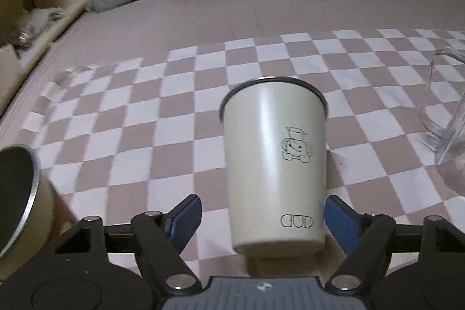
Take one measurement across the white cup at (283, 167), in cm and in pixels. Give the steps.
True span ~ 5.7 cm
Opposite edges: (226, 167), (325, 167)
Span in pixels = 325 - 226 = 99 px
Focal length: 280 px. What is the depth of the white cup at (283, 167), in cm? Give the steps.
Depth = focal length * true span / span in pixels = 280 * 5.7 / 99 = 16.1 cm
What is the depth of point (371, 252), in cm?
7.3
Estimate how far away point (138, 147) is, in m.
0.251
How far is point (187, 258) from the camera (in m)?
0.180
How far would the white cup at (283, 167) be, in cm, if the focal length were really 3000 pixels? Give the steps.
Depth = focal length * true span / span in pixels = 3000 * 5.7 / 99 = 172.7 cm
